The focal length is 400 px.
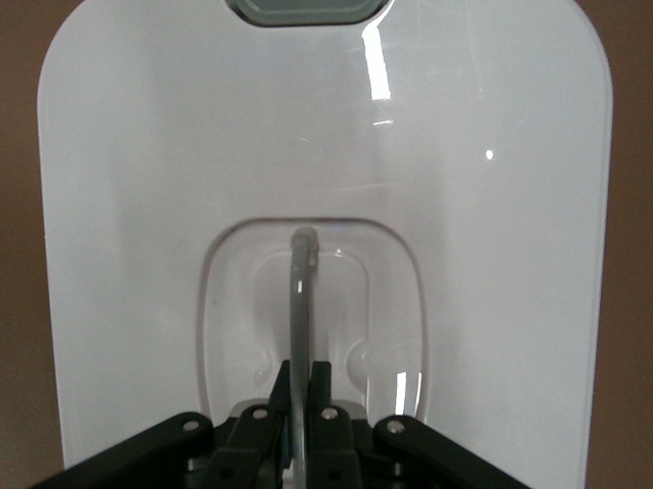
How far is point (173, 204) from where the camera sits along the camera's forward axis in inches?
6.27

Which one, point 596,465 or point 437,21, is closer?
point 437,21

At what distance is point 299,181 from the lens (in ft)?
0.51

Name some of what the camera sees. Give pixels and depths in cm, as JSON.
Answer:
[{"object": "thin grey handle", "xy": [301, 306], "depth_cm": 15.2}]

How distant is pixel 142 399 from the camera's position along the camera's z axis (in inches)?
6.67

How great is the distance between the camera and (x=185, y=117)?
154 millimetres

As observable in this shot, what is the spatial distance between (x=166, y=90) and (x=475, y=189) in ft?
0.41

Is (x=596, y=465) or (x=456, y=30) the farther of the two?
(x=596, y=465)

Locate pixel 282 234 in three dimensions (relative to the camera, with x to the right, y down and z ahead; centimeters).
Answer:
(-1.9, -0.6, 15.8)

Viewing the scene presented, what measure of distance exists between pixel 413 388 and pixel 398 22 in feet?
0.47

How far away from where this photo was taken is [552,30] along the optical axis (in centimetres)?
14.0

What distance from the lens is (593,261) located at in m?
0.15

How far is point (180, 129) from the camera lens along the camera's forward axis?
15.5 centimetres

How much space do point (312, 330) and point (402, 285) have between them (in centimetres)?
4.1

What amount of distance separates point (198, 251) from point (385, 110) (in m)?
0.09

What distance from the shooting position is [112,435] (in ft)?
0.56

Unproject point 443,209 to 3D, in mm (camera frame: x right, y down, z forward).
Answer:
(44, -15, 151)
